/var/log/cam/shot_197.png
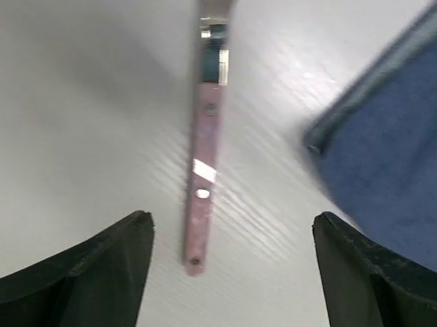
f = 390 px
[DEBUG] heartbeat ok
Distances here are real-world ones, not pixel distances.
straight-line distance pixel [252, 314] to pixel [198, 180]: 0.11 meters
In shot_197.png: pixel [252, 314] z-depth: 0.26 meters
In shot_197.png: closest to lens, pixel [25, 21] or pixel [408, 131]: pixel [25, 21]
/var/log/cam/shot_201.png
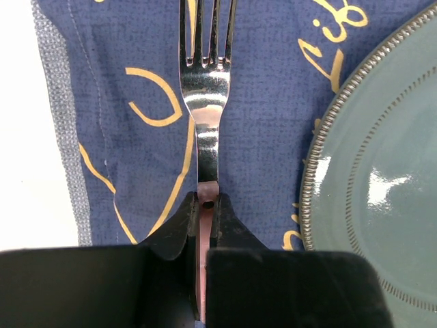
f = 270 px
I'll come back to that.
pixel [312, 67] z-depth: 0.14 meters
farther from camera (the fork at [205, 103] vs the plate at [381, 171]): the plate
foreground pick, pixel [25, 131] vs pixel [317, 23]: pixel [317, 23]
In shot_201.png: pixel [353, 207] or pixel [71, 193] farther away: pixel [71, 193]
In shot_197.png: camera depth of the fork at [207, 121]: 0.19 meters
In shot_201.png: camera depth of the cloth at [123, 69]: 0.15 meters
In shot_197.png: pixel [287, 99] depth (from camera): 0.20 meters
